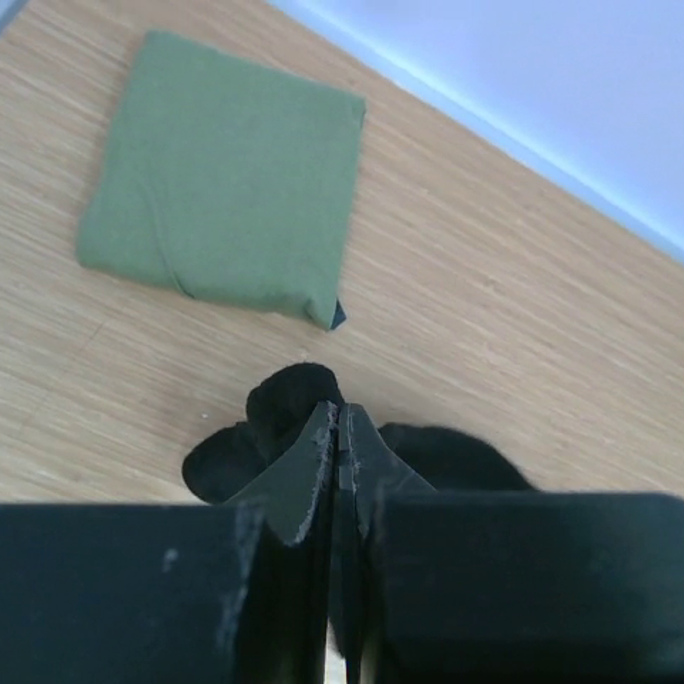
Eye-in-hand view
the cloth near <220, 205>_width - 8.1 inches
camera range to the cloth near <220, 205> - 17.8 inches
